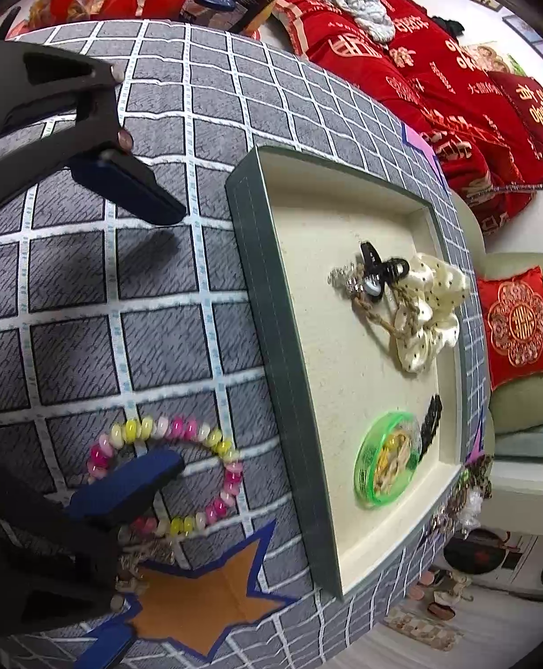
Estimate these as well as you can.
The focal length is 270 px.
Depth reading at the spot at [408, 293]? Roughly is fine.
Estimated at 0.18 m.
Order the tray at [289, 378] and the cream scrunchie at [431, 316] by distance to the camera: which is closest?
The tray is the nearer one.
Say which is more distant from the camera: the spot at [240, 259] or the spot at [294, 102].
It's the spot at [294, 102].
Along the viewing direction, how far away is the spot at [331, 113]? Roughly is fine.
0.21 m, roughly.
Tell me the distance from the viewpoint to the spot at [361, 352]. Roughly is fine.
It's about 0.18 m away.
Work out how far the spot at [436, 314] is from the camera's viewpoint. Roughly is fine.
Depth: 0.20 m.
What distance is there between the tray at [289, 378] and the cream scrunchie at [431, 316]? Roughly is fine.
About 0.15 m, straight-line.
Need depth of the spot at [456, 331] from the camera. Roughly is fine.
I'd say 0.20 m.
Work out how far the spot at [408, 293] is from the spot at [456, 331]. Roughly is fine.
~0.06 m
